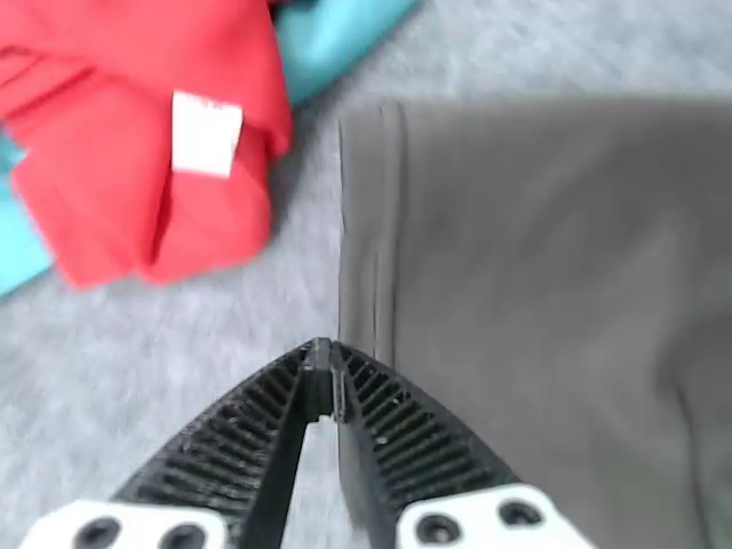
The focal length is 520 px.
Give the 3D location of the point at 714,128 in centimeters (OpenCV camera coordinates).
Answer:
(11.3, -4.4, 16.2)

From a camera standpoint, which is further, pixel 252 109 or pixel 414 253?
pixel 414 253

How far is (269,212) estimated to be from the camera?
163mm

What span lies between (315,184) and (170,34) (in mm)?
64

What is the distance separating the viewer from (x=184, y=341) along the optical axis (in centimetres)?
18.7

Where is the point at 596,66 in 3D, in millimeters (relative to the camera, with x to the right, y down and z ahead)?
(75, -63, 162)

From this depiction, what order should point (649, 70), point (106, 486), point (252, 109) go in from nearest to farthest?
point (252, 109) → point (649, 70) → point (106, 486)

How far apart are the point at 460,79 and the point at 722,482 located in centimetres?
16.4

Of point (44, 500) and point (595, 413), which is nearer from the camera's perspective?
point (595, 413)

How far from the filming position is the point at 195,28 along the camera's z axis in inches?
5.00

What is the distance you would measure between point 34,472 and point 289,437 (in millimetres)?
156

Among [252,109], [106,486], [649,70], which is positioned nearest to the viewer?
[252,109]

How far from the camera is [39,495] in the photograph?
7.99 inches

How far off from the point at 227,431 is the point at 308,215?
0.096 m

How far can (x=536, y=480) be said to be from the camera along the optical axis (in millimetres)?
184

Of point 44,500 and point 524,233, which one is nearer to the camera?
point 524,233

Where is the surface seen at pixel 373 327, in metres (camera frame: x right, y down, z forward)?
(0.007, 0.020, 0.181)

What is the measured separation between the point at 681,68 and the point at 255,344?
164 millimetres

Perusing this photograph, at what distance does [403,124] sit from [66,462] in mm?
177

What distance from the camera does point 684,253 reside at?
0.169m

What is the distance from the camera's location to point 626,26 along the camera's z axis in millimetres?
160

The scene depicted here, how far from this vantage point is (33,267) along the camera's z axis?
183mm

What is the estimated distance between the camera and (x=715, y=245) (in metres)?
0.168
